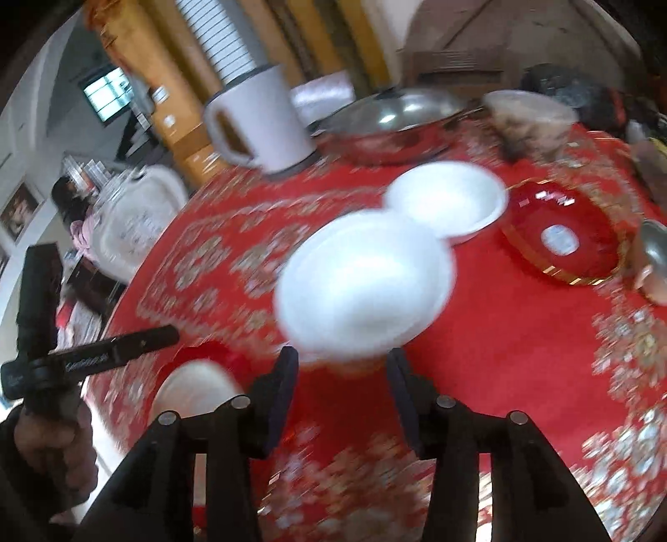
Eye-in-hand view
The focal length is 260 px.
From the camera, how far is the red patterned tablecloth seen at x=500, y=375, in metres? Approx. 0.172 m.
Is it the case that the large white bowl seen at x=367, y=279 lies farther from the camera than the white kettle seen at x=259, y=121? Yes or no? No.
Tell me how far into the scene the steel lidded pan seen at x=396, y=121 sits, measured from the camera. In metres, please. Approx. 0.441 m.
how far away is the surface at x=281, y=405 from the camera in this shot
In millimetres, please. Approx. 87 mm.
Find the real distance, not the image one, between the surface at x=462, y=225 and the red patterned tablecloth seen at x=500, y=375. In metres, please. Approx. 0.176 m.
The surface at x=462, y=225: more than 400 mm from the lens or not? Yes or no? No.
